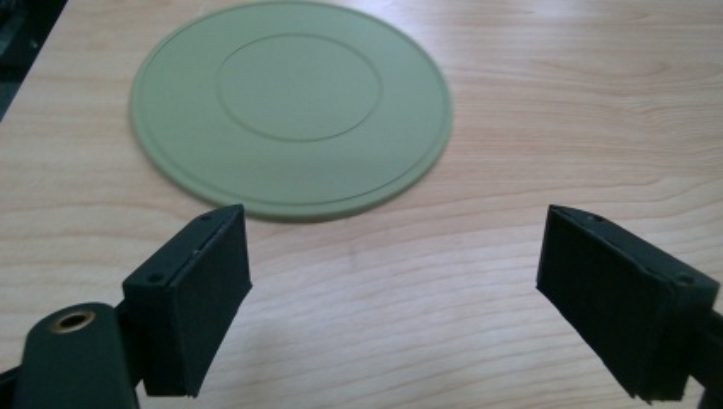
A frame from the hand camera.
Prompt: how far away is the point at (113,196) from the camera in this shot
Answer in inches.
Response: Depth: 5.8 inches.

Prompt: State how much farther from the camera the point at (17,159) is than the point at (109,282). Answer in inches.
Response: 0.9 inches.

Prompt: distance from camera to the mat at (290,106) in inches? Don't guess: give none if it isn't shown.
Response: Looks like 7.0 inches.

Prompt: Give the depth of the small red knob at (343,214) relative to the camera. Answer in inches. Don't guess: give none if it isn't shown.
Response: none

